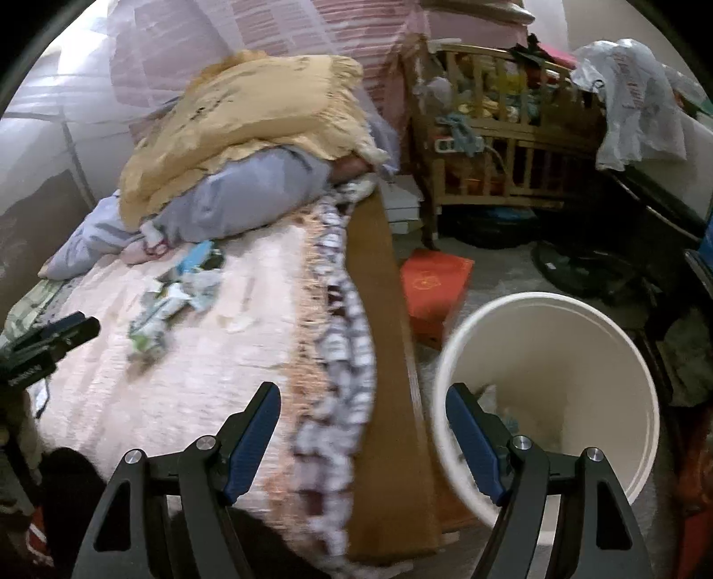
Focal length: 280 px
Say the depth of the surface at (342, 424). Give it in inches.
7.9
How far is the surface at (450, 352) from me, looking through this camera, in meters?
0.243
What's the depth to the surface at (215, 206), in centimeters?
40.4
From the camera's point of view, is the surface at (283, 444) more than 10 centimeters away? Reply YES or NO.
YES
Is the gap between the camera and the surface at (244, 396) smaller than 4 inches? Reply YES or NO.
NO
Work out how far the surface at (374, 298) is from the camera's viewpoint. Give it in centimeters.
31.3
